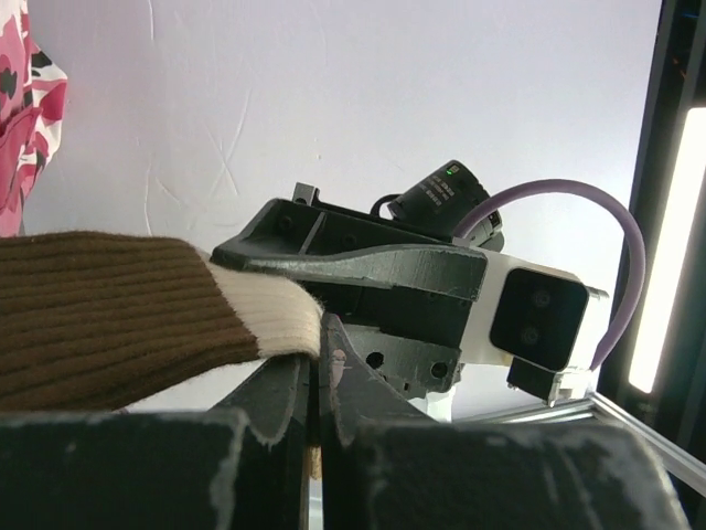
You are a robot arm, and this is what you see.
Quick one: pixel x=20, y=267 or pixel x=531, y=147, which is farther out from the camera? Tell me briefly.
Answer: My answer is pixel x=531, y=147.
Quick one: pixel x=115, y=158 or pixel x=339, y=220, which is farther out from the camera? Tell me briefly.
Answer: My answer is pixel x=115, y=158.
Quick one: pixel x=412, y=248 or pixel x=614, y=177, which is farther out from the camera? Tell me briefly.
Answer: My answer is pixel x=614, y=177.
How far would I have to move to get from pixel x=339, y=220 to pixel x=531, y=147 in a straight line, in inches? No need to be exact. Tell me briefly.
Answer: It comes to 25 inches.
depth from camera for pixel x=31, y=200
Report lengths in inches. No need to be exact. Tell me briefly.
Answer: Looks like 22 inches.
